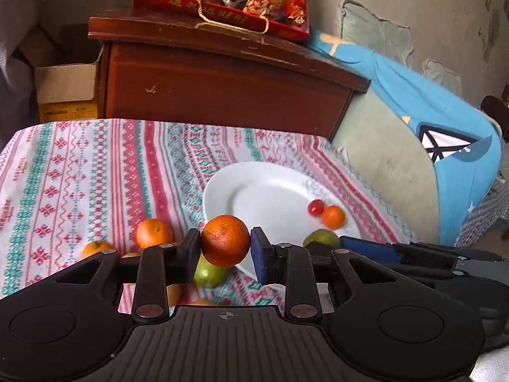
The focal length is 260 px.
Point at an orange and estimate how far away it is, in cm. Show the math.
Location: (226, 238)
Edge pixels: (225, 214), (225, 267)
Size in the image = 267 - 214 = 53 px
True size ≈ 3.1 cm
Depth = focal length * true size / size in the image = 260 * 3.1 / 53 = 15.2 cm
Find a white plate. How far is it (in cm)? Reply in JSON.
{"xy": [271, 197], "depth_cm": 33.5}
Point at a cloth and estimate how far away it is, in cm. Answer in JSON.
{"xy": [63, 186], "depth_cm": 25.7}
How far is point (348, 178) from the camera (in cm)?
43.7
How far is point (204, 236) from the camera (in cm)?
15.1
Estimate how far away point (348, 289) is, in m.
0.068
